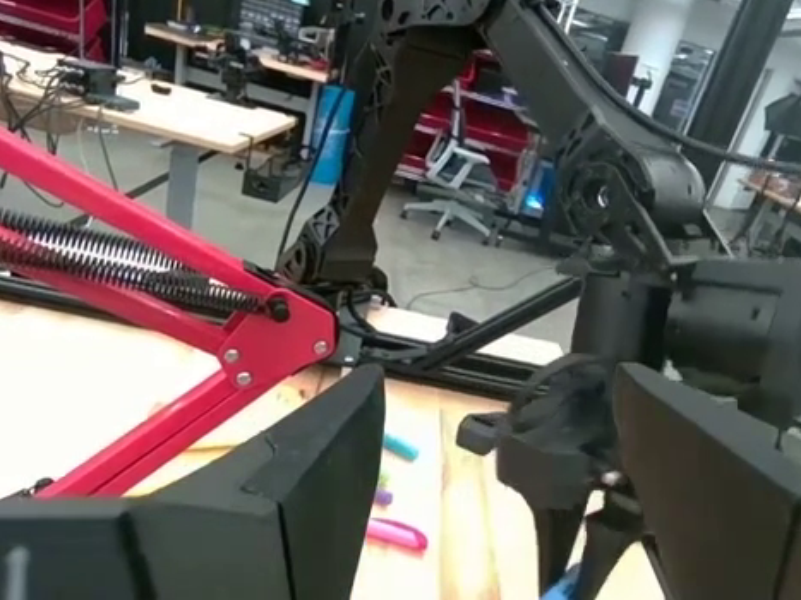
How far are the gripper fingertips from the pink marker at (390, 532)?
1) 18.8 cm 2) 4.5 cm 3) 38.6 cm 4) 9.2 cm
3)
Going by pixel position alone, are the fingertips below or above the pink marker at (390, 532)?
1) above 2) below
1)
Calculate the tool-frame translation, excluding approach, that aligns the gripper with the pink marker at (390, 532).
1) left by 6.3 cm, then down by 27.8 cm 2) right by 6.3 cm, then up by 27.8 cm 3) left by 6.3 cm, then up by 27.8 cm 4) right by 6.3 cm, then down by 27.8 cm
1)
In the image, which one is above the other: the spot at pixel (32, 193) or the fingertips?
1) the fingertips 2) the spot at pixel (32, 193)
2)
